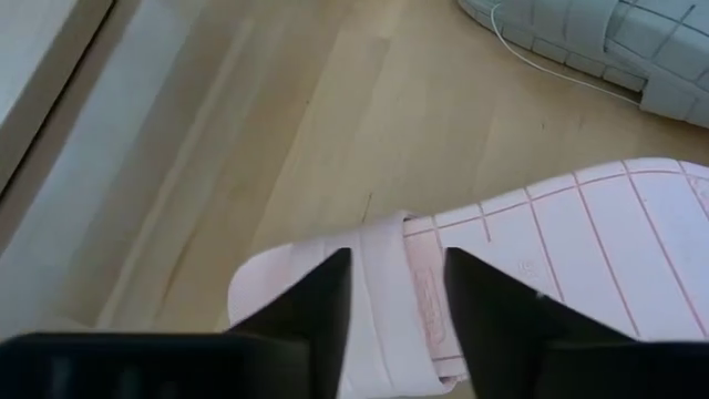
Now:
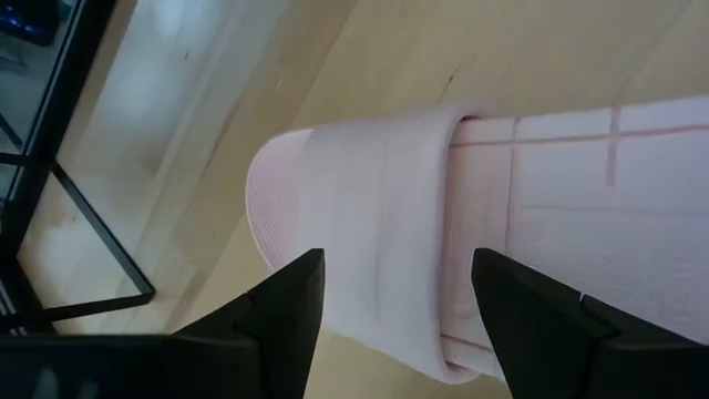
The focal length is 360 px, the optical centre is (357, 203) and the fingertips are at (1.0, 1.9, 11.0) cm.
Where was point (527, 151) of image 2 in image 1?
[443, 231]
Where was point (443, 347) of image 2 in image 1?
[435, 367]
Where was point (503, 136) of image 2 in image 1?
[428, 227]
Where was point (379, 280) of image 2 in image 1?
[381, 335]
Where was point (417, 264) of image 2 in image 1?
[405, 314]
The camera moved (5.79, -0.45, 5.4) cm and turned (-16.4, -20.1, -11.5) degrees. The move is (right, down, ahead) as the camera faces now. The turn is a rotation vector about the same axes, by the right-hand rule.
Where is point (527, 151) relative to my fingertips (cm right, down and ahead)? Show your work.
Same point in image 1: (443, 231)
Lens distortion: small
With the camera's turn undone = (443, 231) rotated by (16.4, 20.1, 11.5) degrees = (600, 157)
Shift in x = 600 - 527 = 73 px
Pixels from centre = 600 - 357 = 243 px
Depth = (focal length * move right - pixels from centre * move ahead) / shift = (360 * 5.79 - 243 * 5.4) / 73 = (2084.4 - 1312.2) / 73 = 772.2 / 73 = 10.6 cm
Right of the camera = (x - centre x) * depth / focal length = (527 - 357) * 10.6 / 360 = 5.0 cm
Down from the camera = (y - centre y) * depth / focal length = (151 - 203) * 10.6 / 360 = -1.5 cm
Offset = (right, down, depth) - fingertips = (5.0, -1.5, 10.6) - (1.0, 1.9, 11.0) = (4.0, -3.4, -0.4) cm
If I closed now, would that point be between the fingertips? no
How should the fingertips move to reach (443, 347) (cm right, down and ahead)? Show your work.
Same point in image 1: (435, 367)
Lens distortion: small
With the camera's turn undone = (435, 367) rotated by (16.4, 20.1, 11.5) degrees = (541, 292)
Shift in x = 541 - 443 = 98 px
Pixels from centre = 541 - 357 = 184 px
Depth = (focal length * move right - pixels from centre * move ahead) / shift = (360 * 5.79 - 184 * 5.4) / 98 = (2084.4 - 993.6) / 98 = 1090.8 / 98 = 11.1 cm
Right of the camera = (x - centre x) * depth / focal length = (443 - 357) * 11.1 / 360 = 2.7 cm
Down from the camera = (y - centre y) * depth / focal length = (347 - 203) * 11.1 / 360 = 4.4 cm
Offset = (right, down, depth) - fingertips = (2.7, 4.4, 11.1) - (1.0, 1.9, 11.0) = (1.7, 2.5, 0.1) cm
If I closed now, would that point be between the fingertips? no
